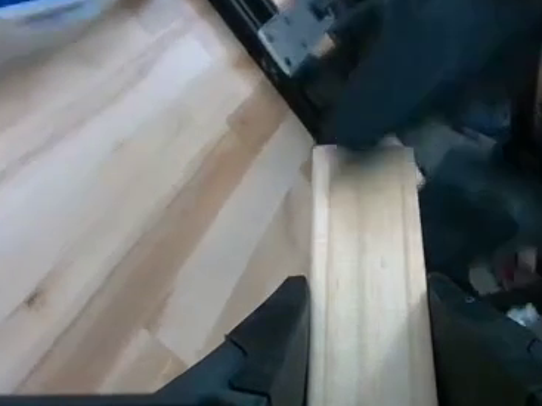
| range the long pale wooden bar at (368, 303) to the wooden table at (33, 244) | 23.2 centimeters |
| the long pale wooden bar at (368, 303) camera range | 9.3 centimeters |
| the wooden table at (33, 244) range from camera | 27.3 centimeters |
| foreground pick, point (452, 95) vs point (268, 173) | point (452, 95) |
| measured distance point (452, 95) to point (15, 126) | 26.3 centimeters |
| point (86, 71) to point (268, 173) dist | 17.5 centimeters |
| point (271, 179) depth (from camera) | 44.7 centimeters |
